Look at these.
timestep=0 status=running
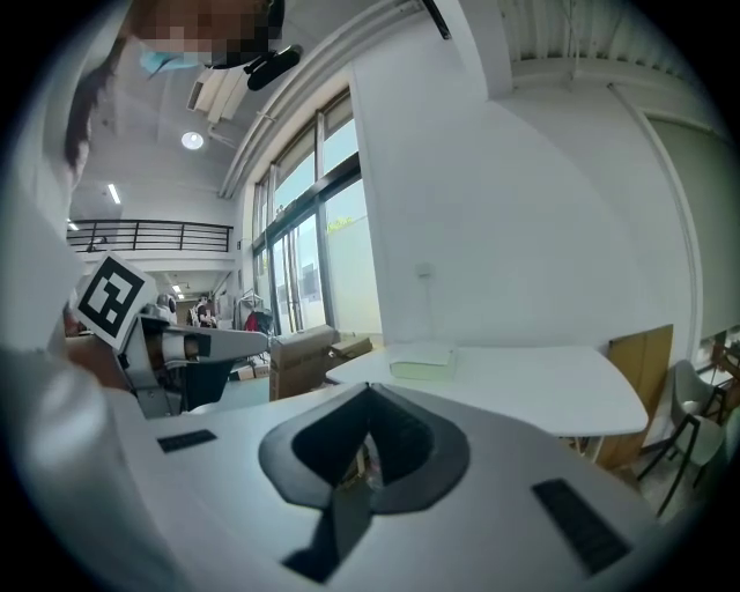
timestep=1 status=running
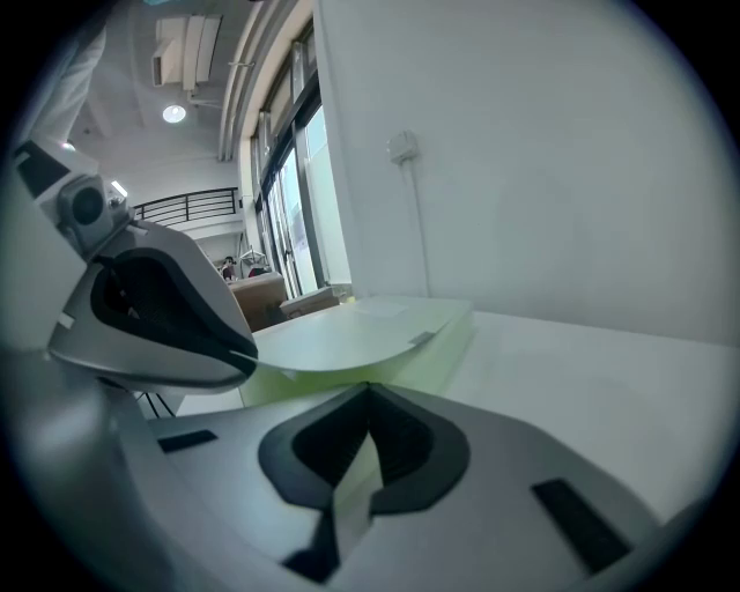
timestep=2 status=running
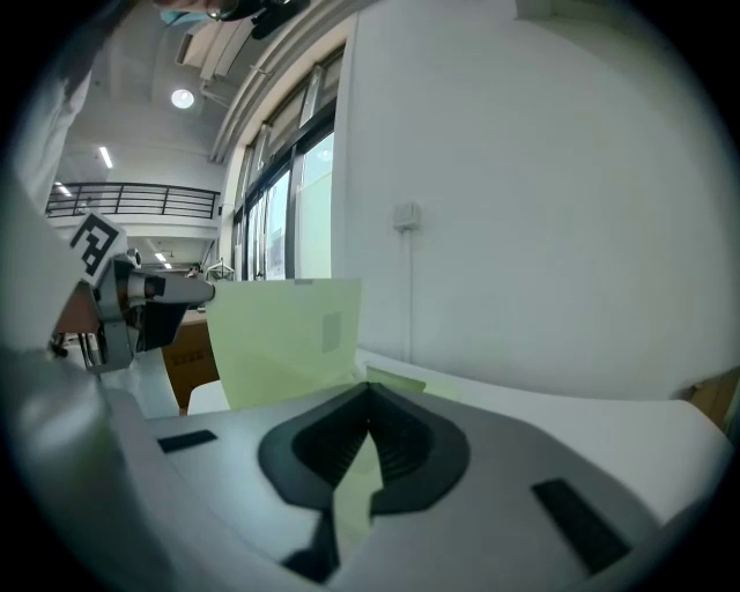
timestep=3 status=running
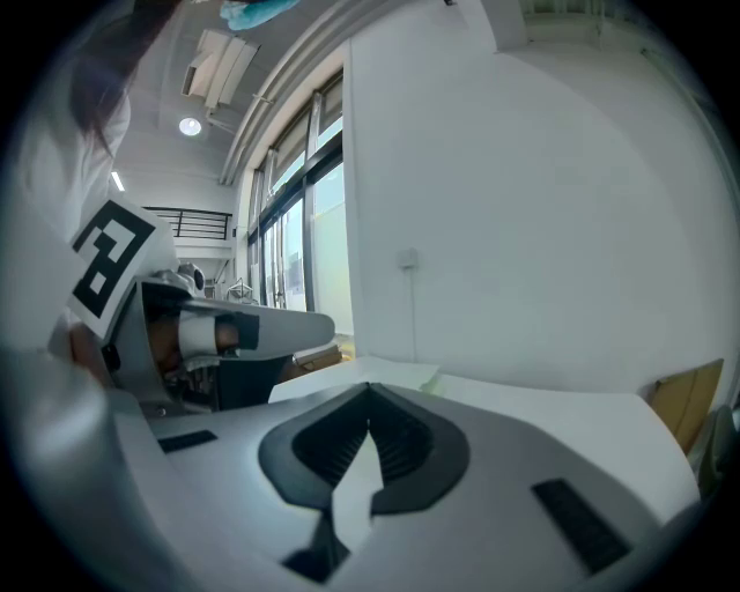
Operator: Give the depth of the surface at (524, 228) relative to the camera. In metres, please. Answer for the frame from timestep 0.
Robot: 0.73
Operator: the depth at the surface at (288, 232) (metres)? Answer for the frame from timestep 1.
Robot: 2.15
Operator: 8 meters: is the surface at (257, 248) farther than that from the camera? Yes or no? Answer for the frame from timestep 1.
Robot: No.
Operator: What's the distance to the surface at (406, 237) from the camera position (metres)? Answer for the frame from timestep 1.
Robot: 0.55
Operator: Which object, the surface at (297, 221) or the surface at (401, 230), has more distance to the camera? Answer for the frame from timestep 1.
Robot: surface at (297, 221)
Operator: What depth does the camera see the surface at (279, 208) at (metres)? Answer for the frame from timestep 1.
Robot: 2.16
